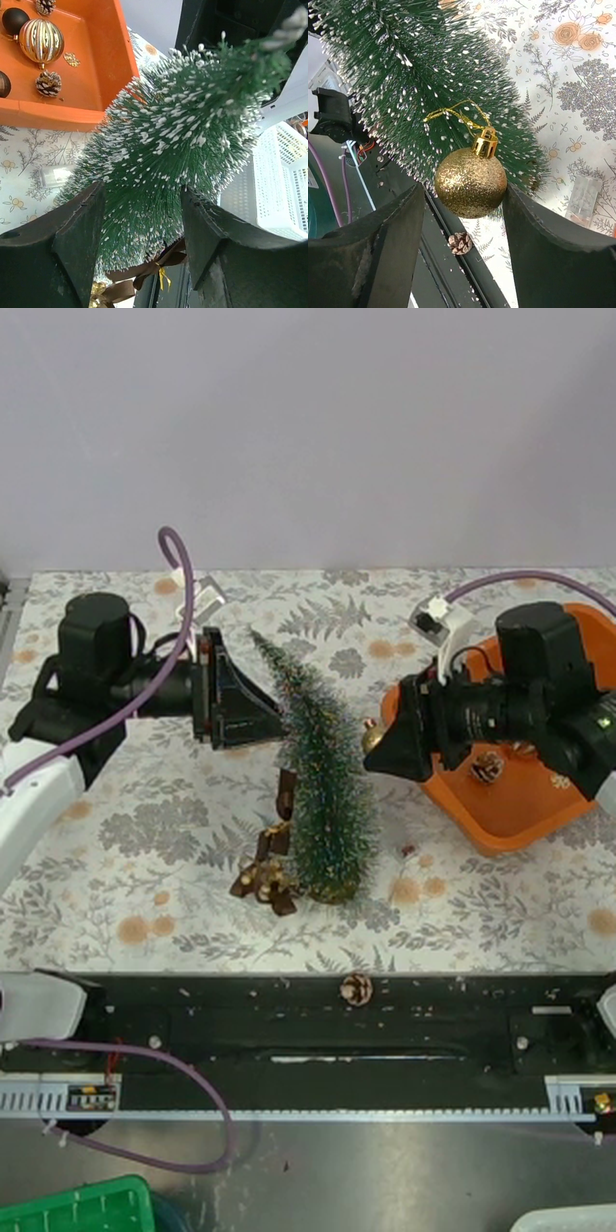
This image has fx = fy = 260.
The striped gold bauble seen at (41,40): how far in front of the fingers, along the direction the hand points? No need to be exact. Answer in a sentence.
Measured along the approach axis, the fingertips are short of the striped gold bauble seen at (41,40) by 354 millimeters.
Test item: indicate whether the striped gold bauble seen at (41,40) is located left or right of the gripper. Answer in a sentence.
Measured against the claw, the striped gold bauble seen at (41,40) lies left.
